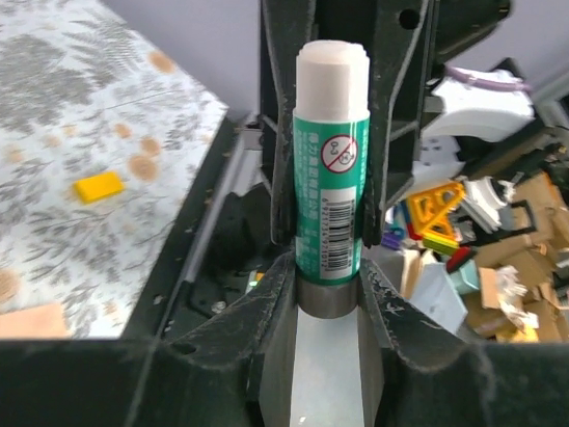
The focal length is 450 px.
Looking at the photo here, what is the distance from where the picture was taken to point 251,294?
11.0cm

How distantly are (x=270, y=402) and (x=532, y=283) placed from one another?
11.161ft

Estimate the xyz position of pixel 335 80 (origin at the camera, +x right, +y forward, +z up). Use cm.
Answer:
(1.2, 10.1, 3.0)

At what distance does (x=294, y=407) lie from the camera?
558 mm

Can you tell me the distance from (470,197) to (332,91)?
135.2 centimetres

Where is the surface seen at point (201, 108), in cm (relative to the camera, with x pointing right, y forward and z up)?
(-12.9, 72.7, 16.7)

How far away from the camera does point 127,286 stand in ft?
1.629

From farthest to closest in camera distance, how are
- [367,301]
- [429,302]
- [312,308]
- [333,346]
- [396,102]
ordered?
[429,302] > [333,346] > [396,102] > [312,308] > [367,301]

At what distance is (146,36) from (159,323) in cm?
47.8

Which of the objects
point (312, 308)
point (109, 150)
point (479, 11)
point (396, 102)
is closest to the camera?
point (312, 308)

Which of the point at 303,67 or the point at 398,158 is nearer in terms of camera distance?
the point at 303,67

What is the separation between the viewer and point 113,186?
0.532m

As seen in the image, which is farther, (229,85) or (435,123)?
(229,85)

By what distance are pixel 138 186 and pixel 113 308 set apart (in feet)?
0.530

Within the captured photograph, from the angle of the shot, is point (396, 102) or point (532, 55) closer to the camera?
point (396, 102)

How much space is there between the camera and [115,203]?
536 mm

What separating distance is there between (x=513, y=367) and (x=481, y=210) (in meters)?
1.459

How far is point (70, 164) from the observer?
0.521 m

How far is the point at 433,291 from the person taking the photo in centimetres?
90.7

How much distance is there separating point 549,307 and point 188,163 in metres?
3.236

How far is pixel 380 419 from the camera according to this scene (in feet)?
0.259

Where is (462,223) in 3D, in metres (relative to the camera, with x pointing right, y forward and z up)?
(0.603, 1.454, -0.035)

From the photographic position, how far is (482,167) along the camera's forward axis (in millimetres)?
495
